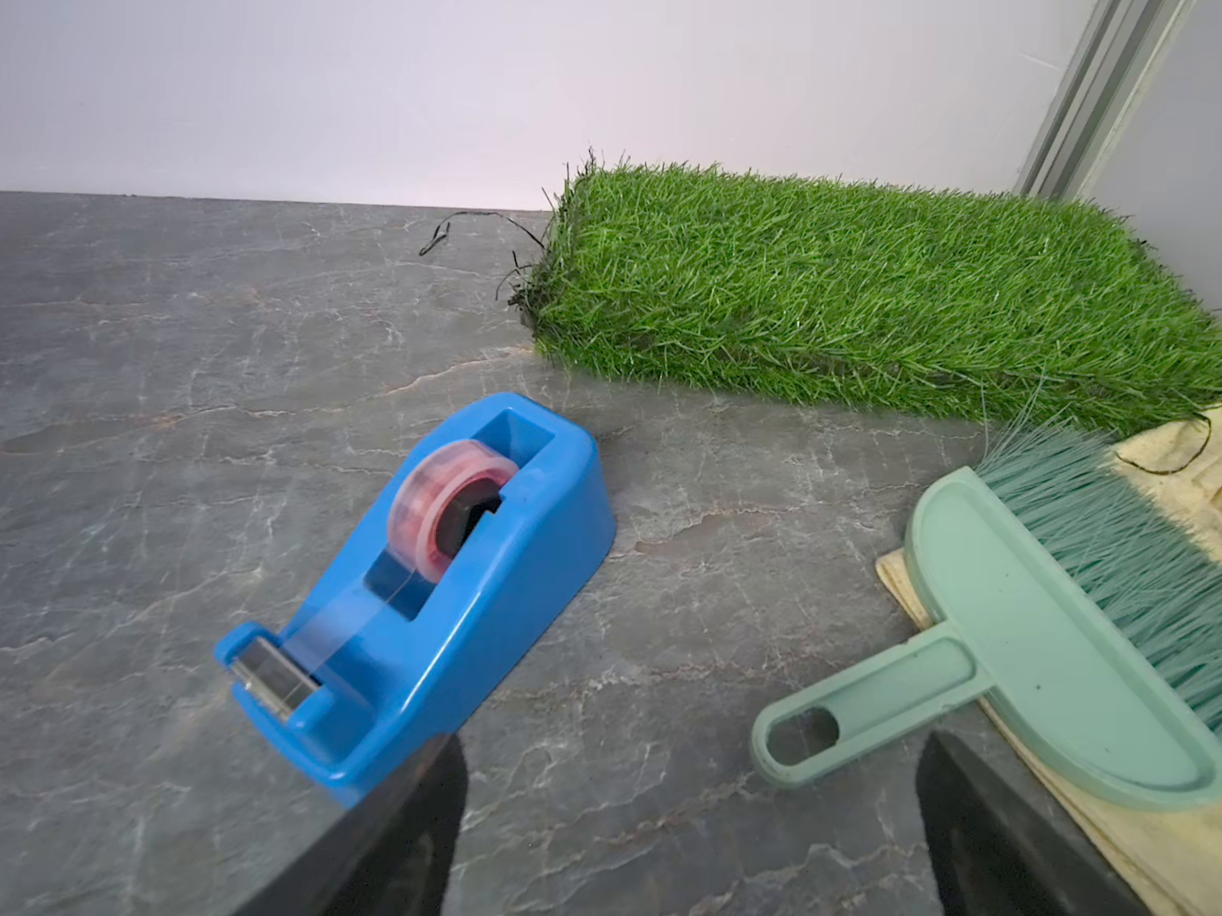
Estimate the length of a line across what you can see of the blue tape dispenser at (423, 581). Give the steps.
Real size ~ 6.4 cm
Edges: (363, 521), (511, 669)
Size in the image = sqrt((511 - 363)**2 + (669 - 521)**2) = 209 px
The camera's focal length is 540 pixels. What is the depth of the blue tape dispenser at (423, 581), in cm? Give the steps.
Depth = focal length * real size / size in the image = 540 * 6.4 / 209 = 16.5 cm
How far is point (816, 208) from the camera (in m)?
0.31
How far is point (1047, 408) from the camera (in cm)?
25.7
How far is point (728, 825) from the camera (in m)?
0.15
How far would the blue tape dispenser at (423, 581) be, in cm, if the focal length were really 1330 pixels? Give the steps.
Depth = focal length * real size / size in the image = 1330 * 6.4 / 209 = 40.7 cm
